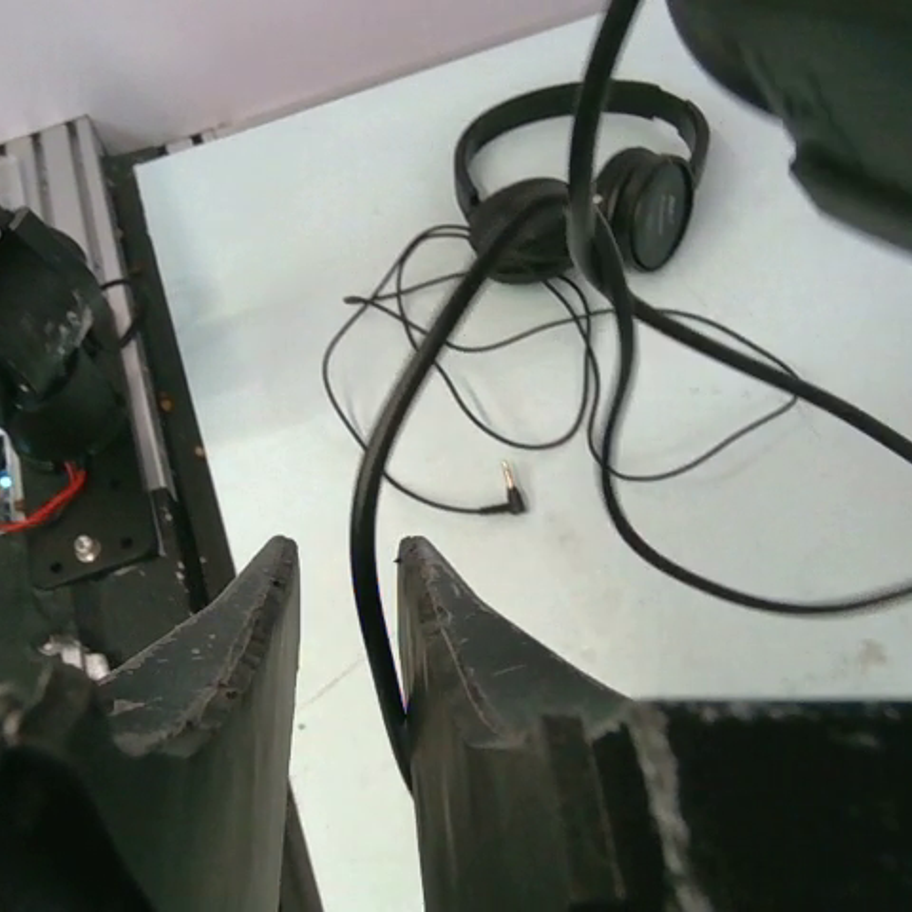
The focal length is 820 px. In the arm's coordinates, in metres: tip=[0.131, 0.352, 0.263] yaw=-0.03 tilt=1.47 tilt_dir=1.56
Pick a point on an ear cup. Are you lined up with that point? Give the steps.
Ear cup: at (534, 261)
Going straight down, the gripper lands at: (443, 809)
Offset right in the image ≈ 0.074 m
Offset up in the image ≈ 0.286 m
Image right, in the arm's axes = (cos(yaw), sin(yaw)) = (cos(-0.03), sin(-0.03)) = (1.000, -0.030)
Image up, in the arm's axes = (-sin(yaw), cos(yaw)) = (0.030, 1.000)
Move = offset right × image right + offset up × image up = 0.074 × (1.000, -0.030) + 0.286 × (0.030, 1.000) = (0.083, 0.284) m
Goal = tip + move = (0.131, 0.352) + (0.083, 0.284) = (0.214, 0.636) m
Length of the move = √(0.083² + 0.284²) = 0.296 m
Lined up (within 0.02 m)? 0.296 ≥ 0.02, so no
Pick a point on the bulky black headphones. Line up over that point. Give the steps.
Bulky black headphones: at (646, 181)
Going straight down, the gripper lands at: (443, 809)
Offset right in the image ≈ 0.137 m
Offset up in the image ≈ 0.304 m
Image right, in the arm's axes = (cos(yaw), sin(yaw)) = (cos(-0.03), sin(-0.03)) = (1.000, -0.030)
Image up, in the arm's axes = (-sin(yaw), cos(yaw)) = (0.030, 1.000)
Move = offset right × image right + offset up × image up = 0.137 × (1.000, -0.030) + 0.304 × (0.030, 1.000) = (0.146, 0.300) m
Goal = tip + move = (0.131, 0.352) + (0.146, 0.300) = (0.277, 0.652) m
Length of the move = √(0.146² + 0.300²) = 0.334 m
Lined up already (within 0.02 m)? 0.334 ≥ 0.02, so no
